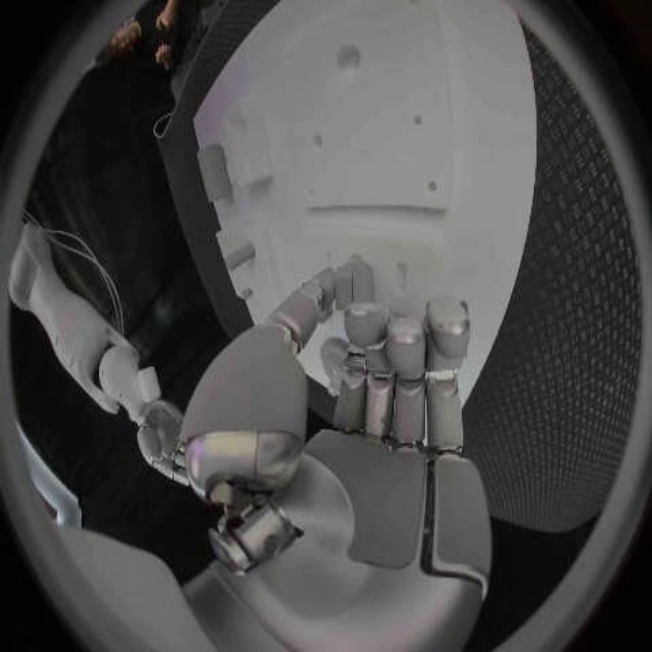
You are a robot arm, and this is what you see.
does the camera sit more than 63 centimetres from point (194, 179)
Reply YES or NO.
NO.
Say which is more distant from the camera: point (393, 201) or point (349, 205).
Point (349, 205).
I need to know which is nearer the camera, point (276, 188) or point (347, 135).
Point (347, 135).
